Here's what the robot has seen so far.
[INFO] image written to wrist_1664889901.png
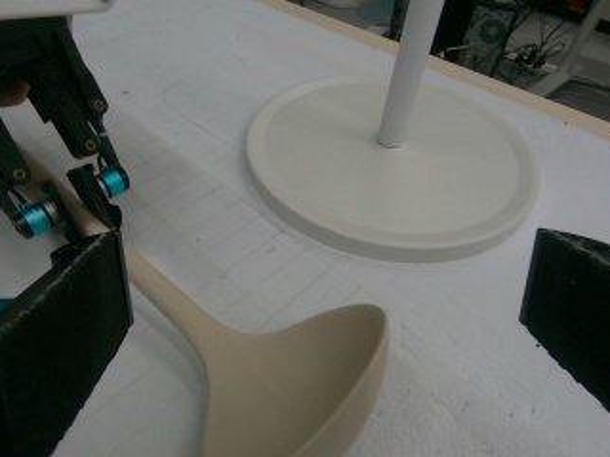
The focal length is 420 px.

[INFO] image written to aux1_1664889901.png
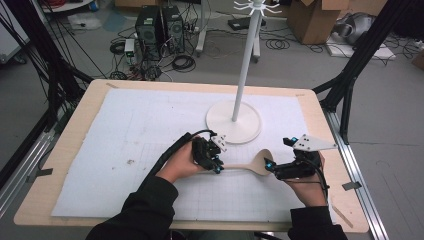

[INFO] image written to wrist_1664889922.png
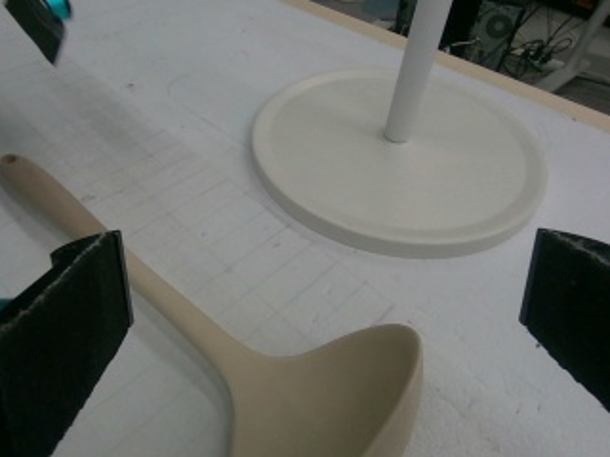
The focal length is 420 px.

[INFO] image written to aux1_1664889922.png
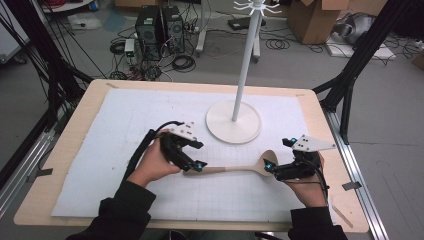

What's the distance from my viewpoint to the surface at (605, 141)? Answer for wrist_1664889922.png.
0.340 m
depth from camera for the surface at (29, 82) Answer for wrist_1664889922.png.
0.351 m
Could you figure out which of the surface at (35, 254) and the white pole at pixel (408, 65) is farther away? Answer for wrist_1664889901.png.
The white pole at pixel (408, 65)
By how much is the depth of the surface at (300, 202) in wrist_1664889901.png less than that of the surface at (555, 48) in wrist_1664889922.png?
1.611 m
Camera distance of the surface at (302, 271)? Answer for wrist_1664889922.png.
0.231 m
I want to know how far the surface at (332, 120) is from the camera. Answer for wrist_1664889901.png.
0.324 m
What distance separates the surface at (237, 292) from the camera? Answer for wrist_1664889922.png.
0.218 m
